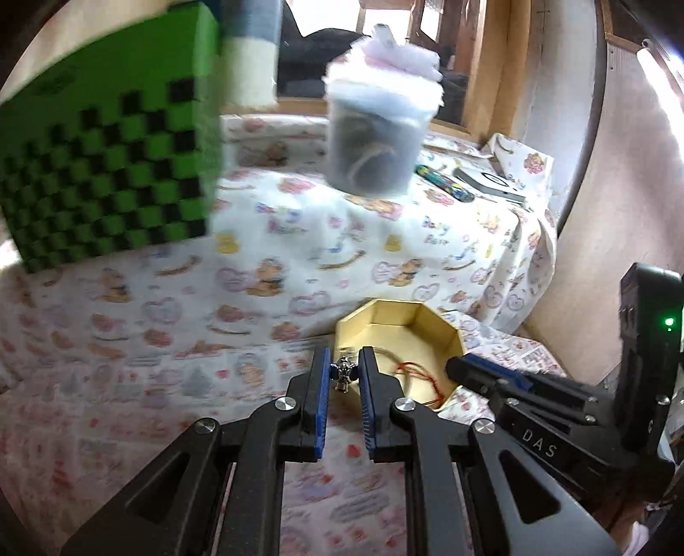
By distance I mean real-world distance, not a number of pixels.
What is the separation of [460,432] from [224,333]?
22.0 cm

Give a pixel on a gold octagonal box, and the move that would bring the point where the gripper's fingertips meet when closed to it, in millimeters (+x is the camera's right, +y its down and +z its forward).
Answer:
[432, 327], offset (98, 10, 133)

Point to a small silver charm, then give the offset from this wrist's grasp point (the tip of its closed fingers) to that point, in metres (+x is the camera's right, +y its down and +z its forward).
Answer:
(343, 374), offset (0.002, 0.009, -0.006)

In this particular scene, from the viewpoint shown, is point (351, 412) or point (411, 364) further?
point (411, 364)

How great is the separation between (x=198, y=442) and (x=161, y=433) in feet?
0.569

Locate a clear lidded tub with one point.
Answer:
[376, 137]

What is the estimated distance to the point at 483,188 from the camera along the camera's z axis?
0.258m

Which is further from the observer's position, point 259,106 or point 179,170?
point 259,106

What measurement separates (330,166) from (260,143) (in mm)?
84

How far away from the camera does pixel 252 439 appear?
61 mm

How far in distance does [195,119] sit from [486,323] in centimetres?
39.1

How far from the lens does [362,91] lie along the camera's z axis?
0.144 meters

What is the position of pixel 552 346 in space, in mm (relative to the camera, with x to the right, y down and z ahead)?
(337, 96, 307)

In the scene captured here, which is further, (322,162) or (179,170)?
(322,162)

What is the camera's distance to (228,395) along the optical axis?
0.671ft

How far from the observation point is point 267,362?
0.237 metres

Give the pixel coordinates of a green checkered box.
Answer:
(103, 171)

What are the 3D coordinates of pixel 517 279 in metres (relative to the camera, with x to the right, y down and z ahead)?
(0.277, -0.010, 0.342)

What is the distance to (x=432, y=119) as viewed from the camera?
1.015ft

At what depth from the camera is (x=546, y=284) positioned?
30.4 cm

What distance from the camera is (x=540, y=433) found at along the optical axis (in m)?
0.073
